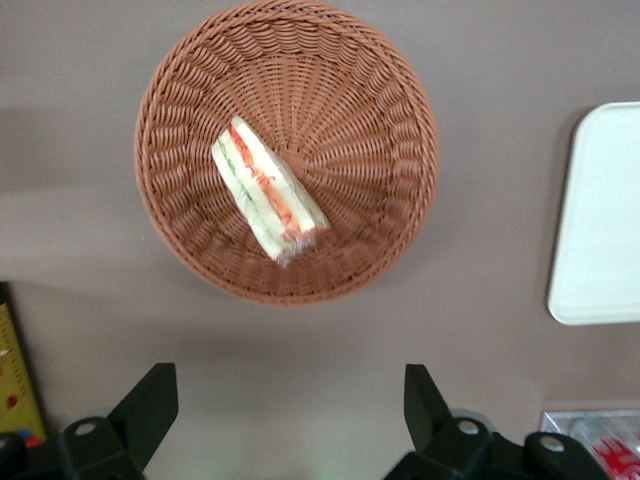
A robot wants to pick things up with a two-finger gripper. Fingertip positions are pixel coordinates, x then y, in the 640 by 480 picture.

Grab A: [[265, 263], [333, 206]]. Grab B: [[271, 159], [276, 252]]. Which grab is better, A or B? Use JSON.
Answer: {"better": "A", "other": "slips"}

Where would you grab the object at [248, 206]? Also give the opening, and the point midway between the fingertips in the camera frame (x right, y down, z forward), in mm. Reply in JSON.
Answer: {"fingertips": [[232, 213], [290, 160]], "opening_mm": 73, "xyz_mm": [-56, -52, 351]}

